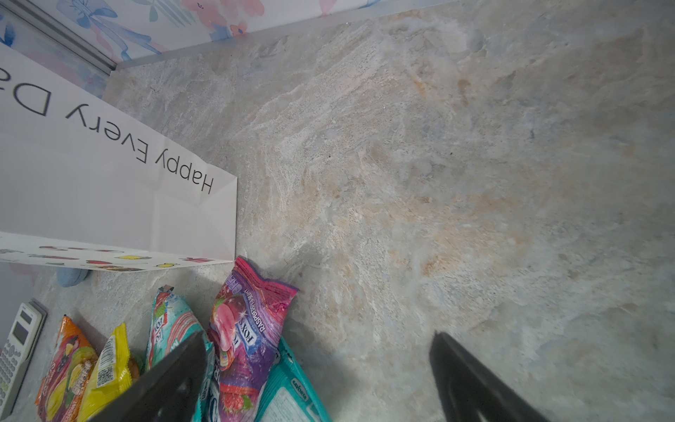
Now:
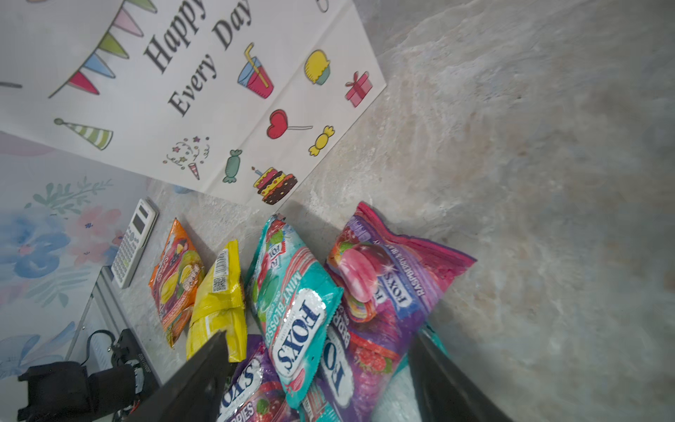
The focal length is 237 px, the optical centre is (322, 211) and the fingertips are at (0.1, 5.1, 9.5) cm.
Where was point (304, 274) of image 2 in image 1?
[181, 340]
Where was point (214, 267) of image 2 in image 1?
[99, 359]
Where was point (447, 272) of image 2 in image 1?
[279, 305]
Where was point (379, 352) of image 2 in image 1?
[237, 392]
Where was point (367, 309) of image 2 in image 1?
[228, 356]
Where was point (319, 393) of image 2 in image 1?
out of view
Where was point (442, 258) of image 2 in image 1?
[279, 294]
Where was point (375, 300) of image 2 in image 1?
[233, 346]
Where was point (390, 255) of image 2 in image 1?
[246, 301]
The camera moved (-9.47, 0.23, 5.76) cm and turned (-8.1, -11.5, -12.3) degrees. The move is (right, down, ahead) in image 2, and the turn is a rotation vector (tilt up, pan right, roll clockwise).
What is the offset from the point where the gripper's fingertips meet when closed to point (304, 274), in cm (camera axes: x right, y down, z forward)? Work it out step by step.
Match in image 1: (181, 340)
Lens distortion: small
With the camera's turn undone = (181, 340) rotated by (8.1, 11.5, 12.3) degrees = (228, 267)
Parallax in x = 228 - 304 = -76 px
Pixels from centre = 228 - 322 = -94 px
Depth = (focal length * move right - pixels from centre * move ahead) / parallax = (237 * (-9.47) - (-94) * 5.76) / (-76) = (-2244.39 - (-541.44)) / (-76) = -1702.95 / (-76) = 22.4 cm
Right of the camera ≈ -1.7 cm
Down from the camera ≈ 5.6 cm
From the fingertips = (right, down, depth) - fingertips = (-1.7, 5.6, 22.4) - (0.1, 5.1, 9.5) = (-1.8, 0.5, 12.9) cm
Would the fingertips close on that exact spot? no
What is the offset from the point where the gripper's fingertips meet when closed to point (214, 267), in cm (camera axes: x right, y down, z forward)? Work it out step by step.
Match in image 1: (99, 359)
Lens distortion: small
With the camera's turn undone = (99, 359) rotated by (8.1, 11.5, 12.3) degrees = (167, 263)
Parallax in x = 167 - 214 = -47 px
Pixels from centre = 167 - 322 = -155 px
Depth = (focal length * move right - pixels from centre * move ahead) / parallax = (237 * (-9.47) - (-155) * 5.76) / (-47) = (-2244.39 - (-892.8)) / (-47) = -1351.59 / (-47) = 28.8 cm
Right of the camera ≈ -13.2 cm
Down from the camera ≈ 6.4 cm
From the fingertips = (right, down, depth) - fingertips = (-13.2, 6.4, 28.8) - (0.1, 5.1, 9.5) = (-13.3, 1.3, 19.3) cm
Would the fingertips close on that exact spot? no
